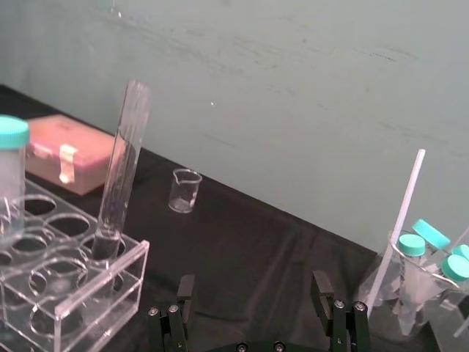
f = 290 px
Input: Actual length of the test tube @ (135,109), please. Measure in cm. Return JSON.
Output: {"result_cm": 13.1}
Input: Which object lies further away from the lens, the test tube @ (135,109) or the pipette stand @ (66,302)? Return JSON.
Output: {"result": "test tube"}
